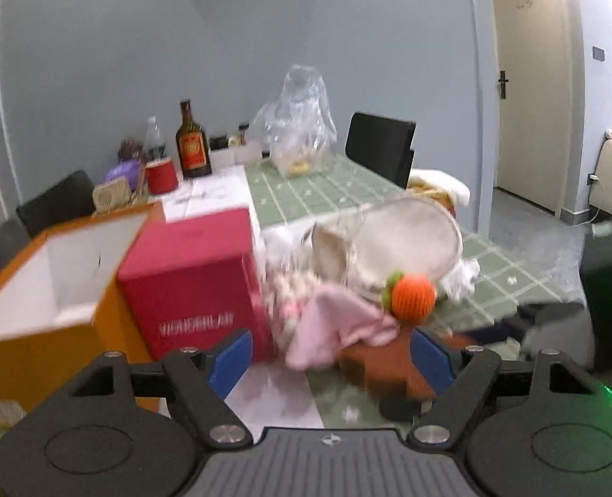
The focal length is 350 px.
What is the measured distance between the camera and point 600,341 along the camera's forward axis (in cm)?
12.4

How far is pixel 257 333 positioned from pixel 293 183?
1.946 ft

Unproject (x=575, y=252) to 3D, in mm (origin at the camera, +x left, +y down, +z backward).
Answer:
(-1891, 20, -1931)

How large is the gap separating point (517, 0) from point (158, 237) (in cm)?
330.6

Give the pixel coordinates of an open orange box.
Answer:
(26,312)

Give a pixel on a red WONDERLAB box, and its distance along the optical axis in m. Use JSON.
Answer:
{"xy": [193, 283], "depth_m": 0.279}

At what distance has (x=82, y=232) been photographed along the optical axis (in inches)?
17.65

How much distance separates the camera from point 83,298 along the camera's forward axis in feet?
1.523

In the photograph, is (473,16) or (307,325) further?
(473,16)

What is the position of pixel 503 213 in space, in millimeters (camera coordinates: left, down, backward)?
(-1617, -295, -2545)

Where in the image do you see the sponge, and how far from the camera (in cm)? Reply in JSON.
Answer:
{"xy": [384, 368], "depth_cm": 26.1}

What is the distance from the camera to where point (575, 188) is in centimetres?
219.1

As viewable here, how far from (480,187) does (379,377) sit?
1664 millimetres

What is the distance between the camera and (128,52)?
98.2cm

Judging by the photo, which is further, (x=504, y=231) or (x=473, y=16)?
(x=504, y=231)

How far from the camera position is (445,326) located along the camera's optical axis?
335 millimetres

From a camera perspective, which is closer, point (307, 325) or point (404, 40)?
point (307, 325)

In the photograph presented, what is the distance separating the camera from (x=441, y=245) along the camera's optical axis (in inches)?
14.23

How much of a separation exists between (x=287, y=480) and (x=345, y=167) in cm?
93.8

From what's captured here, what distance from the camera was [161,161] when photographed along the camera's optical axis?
0.947m
